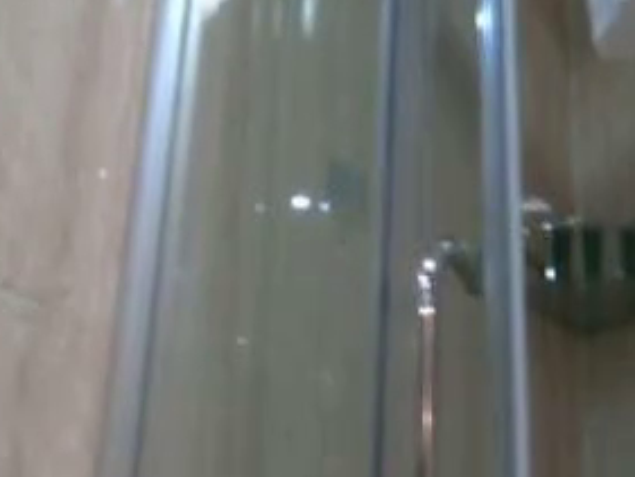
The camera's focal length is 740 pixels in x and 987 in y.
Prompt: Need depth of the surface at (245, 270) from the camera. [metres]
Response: I'd say 0.692 m.

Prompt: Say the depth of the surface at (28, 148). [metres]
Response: Around 0.766 m.

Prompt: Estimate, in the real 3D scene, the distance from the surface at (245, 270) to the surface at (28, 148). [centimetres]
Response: Just about 27.3 cm.

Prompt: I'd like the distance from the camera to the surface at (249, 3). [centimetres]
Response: I'd say 85.1 cm.

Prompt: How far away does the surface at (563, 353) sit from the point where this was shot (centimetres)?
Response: It's roughly 134.4 cm from the lens.

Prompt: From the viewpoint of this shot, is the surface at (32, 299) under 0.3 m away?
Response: no

